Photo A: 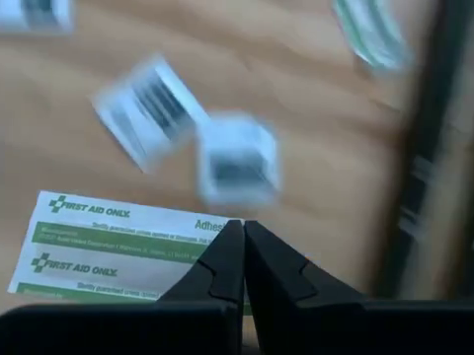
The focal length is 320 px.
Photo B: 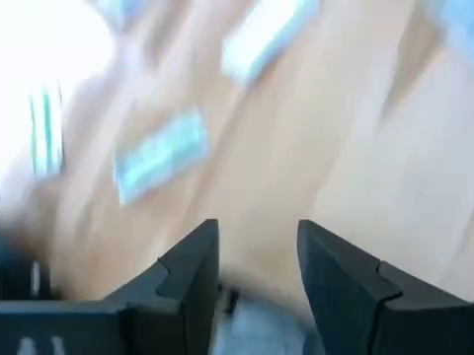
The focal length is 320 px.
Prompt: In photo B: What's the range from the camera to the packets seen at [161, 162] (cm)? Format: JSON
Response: {"result_cm": 26.7}

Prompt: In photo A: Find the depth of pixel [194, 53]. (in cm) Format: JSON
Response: {"result_cm": 22.6}

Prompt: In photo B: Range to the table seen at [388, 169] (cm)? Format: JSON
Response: {"result_cm": 21.6}

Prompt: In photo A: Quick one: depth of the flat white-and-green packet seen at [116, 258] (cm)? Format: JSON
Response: {"result_cm": 20.6}

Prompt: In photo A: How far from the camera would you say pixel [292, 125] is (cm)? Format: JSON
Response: {"result_cm": 23.5}

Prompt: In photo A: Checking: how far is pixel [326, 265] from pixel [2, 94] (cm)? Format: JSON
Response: {"result_cm": 25.4}

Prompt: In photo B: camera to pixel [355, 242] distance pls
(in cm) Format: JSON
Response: {"result_cm": 21.3}

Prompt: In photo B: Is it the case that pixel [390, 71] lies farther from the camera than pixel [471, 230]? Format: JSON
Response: {"result": true}

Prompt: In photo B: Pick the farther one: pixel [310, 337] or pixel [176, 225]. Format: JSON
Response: {"result": "pixel [176, 225]"}

